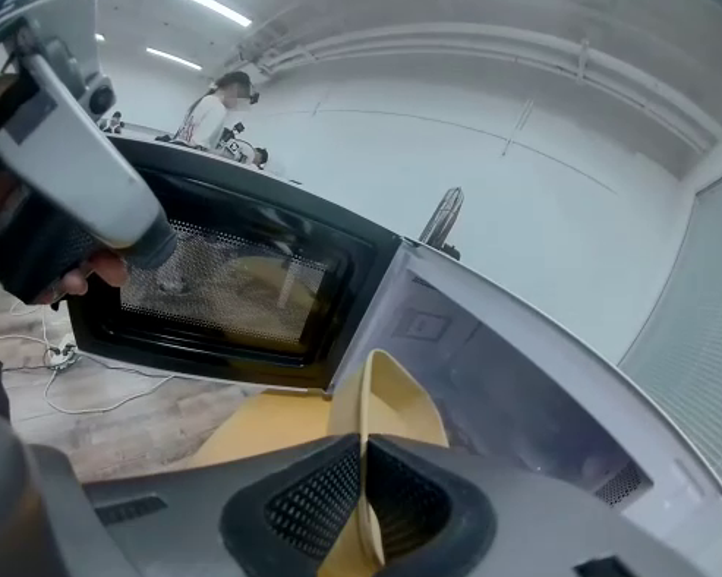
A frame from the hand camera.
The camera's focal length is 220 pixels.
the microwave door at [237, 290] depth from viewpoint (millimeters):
220
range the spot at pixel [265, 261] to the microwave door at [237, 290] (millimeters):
46
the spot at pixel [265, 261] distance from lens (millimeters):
215
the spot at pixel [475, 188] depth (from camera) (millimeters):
1522
